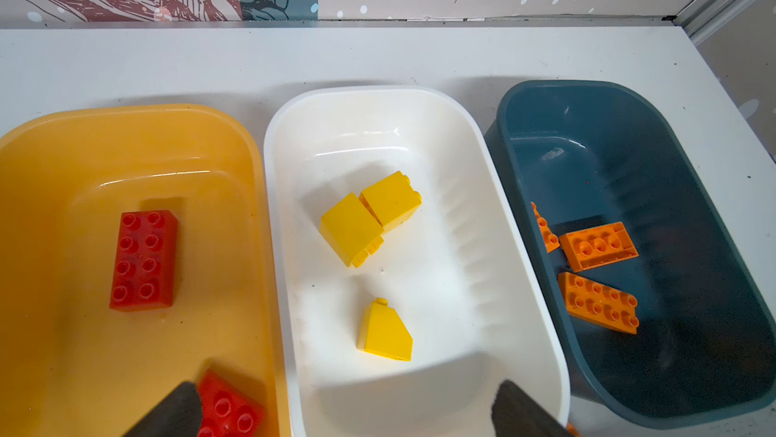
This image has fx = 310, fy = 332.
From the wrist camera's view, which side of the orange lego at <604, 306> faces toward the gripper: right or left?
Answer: Left.
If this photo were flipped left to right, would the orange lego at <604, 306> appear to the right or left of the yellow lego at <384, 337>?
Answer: Left.
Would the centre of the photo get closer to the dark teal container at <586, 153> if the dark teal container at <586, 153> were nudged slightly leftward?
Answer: Yes.
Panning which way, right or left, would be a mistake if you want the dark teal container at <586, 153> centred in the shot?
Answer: Left.
